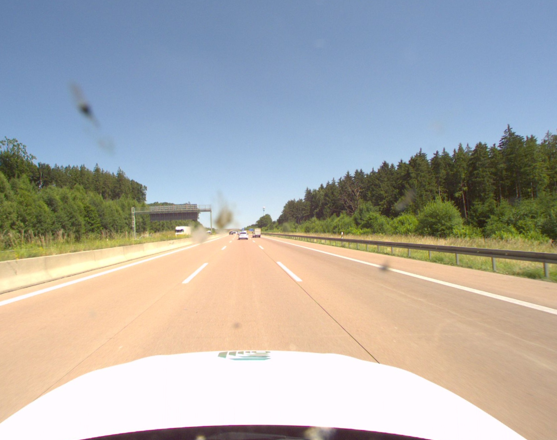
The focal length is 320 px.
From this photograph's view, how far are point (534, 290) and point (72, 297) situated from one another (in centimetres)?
1100

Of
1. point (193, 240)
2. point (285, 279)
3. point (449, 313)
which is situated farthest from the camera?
point (193, 240)

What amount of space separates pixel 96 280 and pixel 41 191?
74.2m

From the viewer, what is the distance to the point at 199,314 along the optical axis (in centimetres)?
582

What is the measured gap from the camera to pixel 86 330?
471 cm

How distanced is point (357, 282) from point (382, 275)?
177 centimetres

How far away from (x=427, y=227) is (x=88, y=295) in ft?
150

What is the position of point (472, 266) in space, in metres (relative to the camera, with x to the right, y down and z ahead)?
(7.33, 1.80, 13.46)

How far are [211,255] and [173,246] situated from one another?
9.74 meters

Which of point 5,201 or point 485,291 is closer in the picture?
point 485,291

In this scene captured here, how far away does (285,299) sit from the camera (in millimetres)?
7100

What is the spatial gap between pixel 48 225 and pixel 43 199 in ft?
24.2

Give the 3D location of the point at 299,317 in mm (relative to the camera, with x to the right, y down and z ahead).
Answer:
(318, 1691, 5704)

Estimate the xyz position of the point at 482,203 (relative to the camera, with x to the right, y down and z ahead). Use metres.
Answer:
(43.00, -3.34, 75.66)

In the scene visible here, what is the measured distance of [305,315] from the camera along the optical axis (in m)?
5.78

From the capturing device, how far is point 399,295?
767cm

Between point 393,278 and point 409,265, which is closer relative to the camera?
point 393,278

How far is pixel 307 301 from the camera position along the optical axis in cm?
698

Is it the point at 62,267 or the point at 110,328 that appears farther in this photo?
the point at 62,267

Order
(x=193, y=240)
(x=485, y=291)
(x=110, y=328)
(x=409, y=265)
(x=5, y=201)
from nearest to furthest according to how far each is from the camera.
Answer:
(x=110, y=328)
(x=485, y=291)
(x=409, y=265)
(x=193, y=240)
(x=5, y=201)

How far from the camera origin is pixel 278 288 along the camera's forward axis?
8.40m

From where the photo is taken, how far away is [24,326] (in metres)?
4.83

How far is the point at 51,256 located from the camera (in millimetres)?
10187
